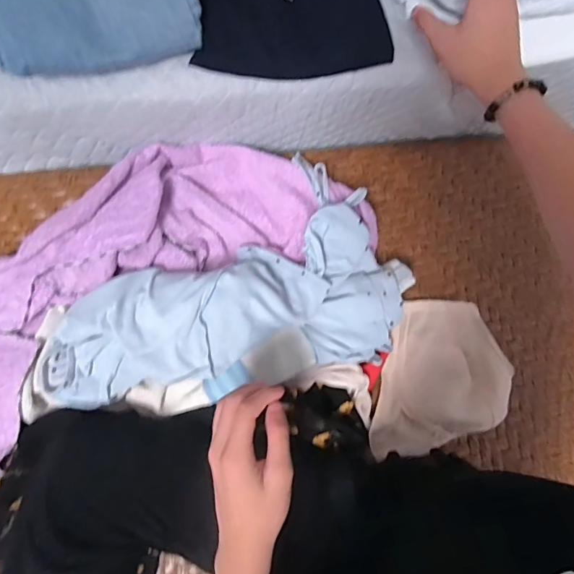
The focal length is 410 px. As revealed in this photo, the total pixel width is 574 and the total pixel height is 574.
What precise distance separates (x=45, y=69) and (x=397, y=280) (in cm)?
48.7

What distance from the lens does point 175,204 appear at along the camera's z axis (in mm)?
573

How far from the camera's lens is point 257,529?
342 mm

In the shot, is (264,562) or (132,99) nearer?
(264,562)

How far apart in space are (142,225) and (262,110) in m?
0.22

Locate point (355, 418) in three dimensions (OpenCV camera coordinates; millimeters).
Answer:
(87, 167, 544)

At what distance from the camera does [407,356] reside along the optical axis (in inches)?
22.86

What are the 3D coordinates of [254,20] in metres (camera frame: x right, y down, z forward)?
(-0.038, -0.313, 0.448)

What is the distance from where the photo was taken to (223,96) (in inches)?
19.19

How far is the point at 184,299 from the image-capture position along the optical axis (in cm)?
47.8

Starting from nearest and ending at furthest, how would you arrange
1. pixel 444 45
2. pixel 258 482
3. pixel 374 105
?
pixel 258 482
pixel 444 45
pixel 374 105

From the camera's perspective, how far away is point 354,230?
0.53m

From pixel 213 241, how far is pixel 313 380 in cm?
23.0

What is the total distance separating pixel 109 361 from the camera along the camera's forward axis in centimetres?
50.7

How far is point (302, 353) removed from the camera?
51.3 centimetres

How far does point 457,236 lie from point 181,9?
1.596ft

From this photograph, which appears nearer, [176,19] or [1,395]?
[176,19]

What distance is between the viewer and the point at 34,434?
1.686 feet

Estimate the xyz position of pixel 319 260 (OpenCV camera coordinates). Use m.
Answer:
(0.041, -0.036, 0.521)

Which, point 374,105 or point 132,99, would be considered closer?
point 132,99

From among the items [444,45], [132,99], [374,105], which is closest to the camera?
[444,45]

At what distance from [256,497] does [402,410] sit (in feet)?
0.94

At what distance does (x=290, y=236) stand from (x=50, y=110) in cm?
34.3
